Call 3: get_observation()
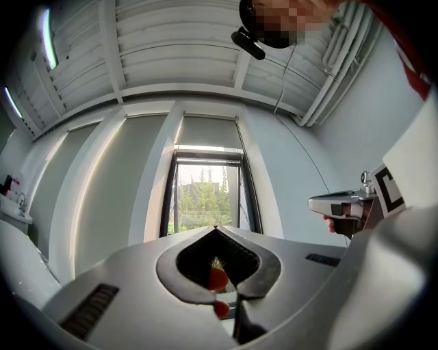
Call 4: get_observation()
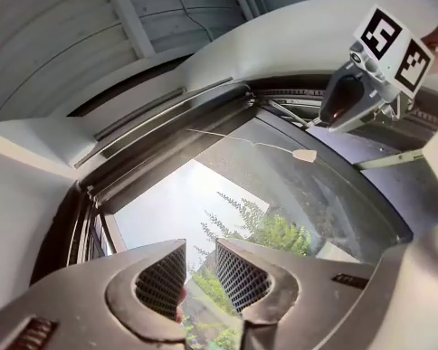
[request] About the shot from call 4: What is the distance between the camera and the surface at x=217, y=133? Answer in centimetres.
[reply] About 45.1 centimeters
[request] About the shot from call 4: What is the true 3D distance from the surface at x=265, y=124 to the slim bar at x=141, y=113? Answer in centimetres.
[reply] About 79.5 centimeters
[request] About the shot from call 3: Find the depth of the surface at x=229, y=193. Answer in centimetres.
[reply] About 110.9 centimeters
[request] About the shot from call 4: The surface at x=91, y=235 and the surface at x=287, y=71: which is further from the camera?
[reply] The surface at x=287, y=71
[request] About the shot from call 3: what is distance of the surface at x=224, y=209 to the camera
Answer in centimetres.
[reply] About 107.7 centimeters
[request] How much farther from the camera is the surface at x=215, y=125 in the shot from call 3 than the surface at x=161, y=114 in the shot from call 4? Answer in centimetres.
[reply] 79.7 centimeters
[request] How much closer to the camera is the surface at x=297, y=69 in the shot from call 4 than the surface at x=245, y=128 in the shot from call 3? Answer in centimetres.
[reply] 71.7 centimeters
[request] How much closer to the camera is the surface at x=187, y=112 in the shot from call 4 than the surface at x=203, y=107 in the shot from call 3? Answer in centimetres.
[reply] 78.7 centimeters
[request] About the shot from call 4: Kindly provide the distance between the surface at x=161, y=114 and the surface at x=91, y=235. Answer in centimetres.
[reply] About 41.4 centimeters
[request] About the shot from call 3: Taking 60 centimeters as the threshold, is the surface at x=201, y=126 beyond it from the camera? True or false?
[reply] True
